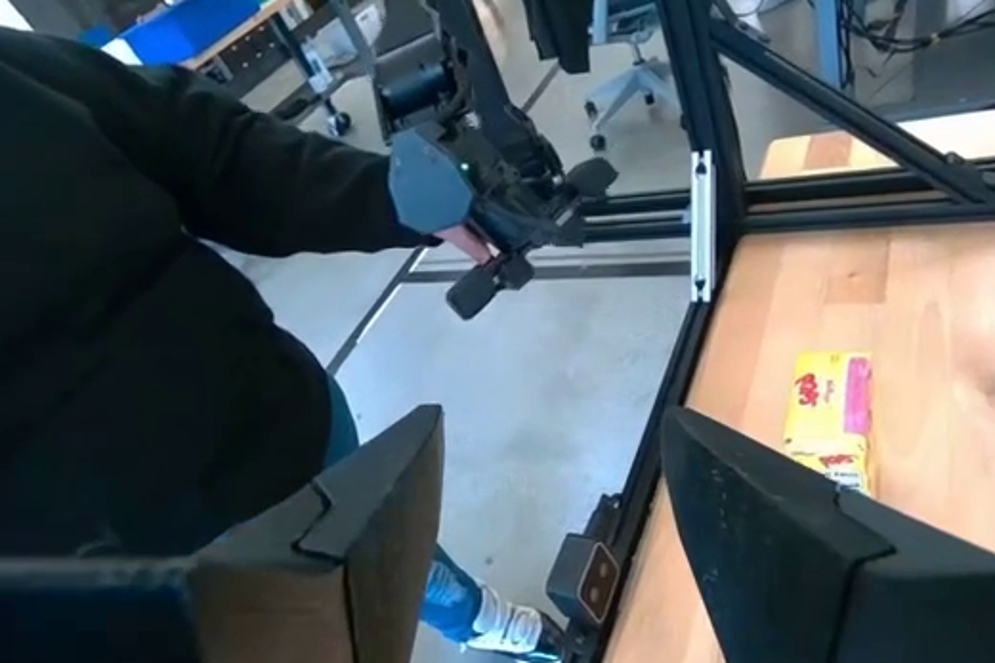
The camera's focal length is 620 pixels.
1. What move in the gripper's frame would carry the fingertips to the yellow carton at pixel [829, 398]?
17.6 cm right; 10.5 cm down; 22.0 cm forward.
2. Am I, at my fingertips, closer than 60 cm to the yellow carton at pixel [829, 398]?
Yes.
